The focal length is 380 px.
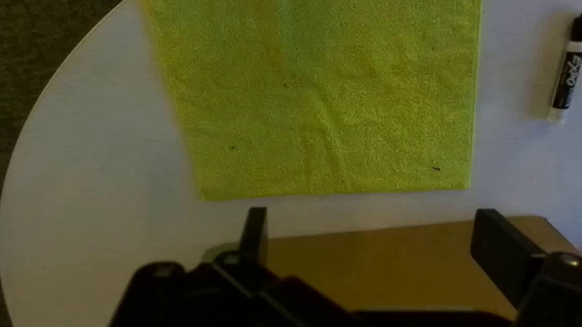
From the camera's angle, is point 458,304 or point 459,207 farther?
point 459,207

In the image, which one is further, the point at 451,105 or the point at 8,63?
the point at 8,63

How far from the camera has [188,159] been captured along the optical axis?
524 mm

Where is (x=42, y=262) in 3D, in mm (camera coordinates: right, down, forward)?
(-407, 162, 635)

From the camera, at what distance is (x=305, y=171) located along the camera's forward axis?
1.711ft

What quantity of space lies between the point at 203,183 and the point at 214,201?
0.032m

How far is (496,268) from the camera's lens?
0.140 m

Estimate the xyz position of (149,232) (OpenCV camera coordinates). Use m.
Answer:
(-0.216, 0.105, 0.590)

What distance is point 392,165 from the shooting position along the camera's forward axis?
507 millimetres

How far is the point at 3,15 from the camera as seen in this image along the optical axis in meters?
1.267

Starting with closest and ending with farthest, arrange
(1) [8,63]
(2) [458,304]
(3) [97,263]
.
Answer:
(2) [458,304] → (3) [97,263] → (1) [8,63]

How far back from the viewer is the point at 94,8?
122.6 centimetres

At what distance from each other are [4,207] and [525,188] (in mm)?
753

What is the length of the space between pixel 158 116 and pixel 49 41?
3.486 feet

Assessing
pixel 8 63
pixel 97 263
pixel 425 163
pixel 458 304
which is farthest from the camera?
pixel 8 63

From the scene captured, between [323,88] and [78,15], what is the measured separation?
1.120 m

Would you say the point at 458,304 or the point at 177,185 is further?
the point at 177,185

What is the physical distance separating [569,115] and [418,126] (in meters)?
0.179

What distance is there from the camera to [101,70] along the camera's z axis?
47.4 cm

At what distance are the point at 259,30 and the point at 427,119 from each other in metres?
0.229

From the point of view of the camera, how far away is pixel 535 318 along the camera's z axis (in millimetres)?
82

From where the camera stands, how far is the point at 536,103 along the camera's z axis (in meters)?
0.457

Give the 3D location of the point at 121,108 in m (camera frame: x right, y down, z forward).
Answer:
(-0.216, -0.070, 0.496)
